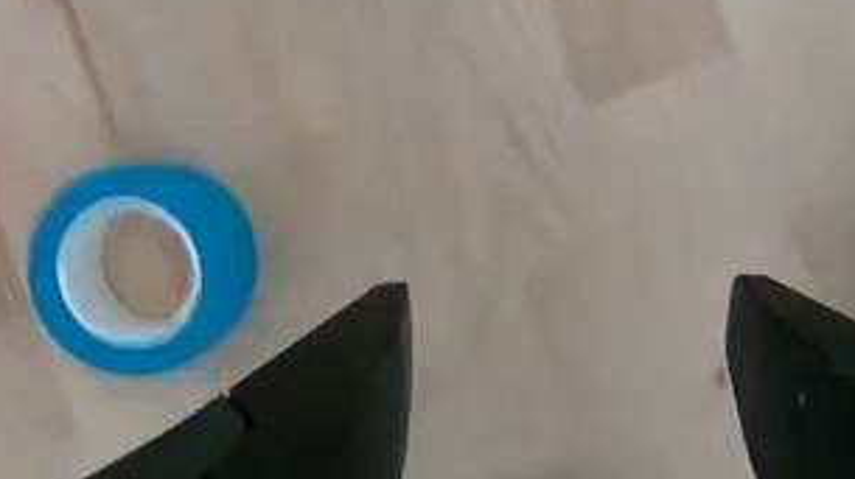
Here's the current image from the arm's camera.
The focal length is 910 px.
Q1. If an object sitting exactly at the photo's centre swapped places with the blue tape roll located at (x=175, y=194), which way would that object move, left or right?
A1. left

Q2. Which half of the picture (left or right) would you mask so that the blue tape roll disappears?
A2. left

